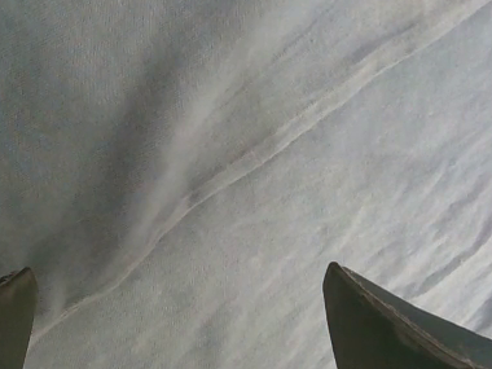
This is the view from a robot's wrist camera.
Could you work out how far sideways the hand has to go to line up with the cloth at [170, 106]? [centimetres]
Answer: left 0.2 centimeters
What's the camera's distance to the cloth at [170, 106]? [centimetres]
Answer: about 15.9 centimeters
